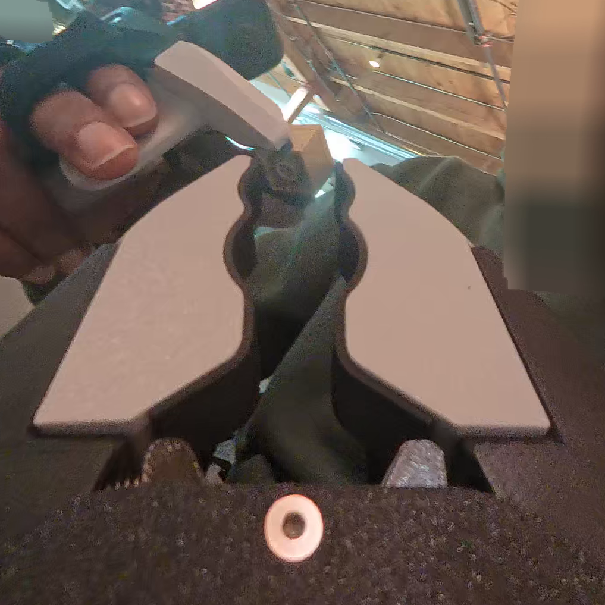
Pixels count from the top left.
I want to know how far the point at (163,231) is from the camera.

It's roughly 95 mm from the lens.

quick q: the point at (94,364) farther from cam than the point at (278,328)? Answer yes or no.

no

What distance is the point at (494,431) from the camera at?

Approximately 68 mm.

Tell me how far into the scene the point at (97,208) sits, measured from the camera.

185 mm.

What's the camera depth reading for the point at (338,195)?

Around 112 mm.

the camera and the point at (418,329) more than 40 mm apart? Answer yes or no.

yes

